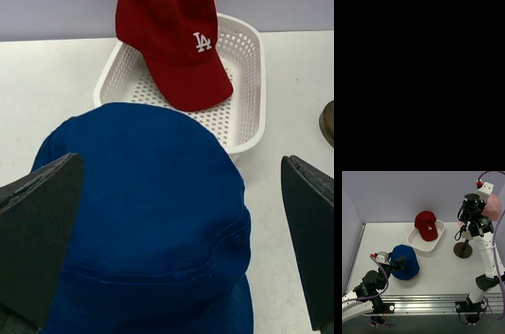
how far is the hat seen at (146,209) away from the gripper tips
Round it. approx. 9 cm
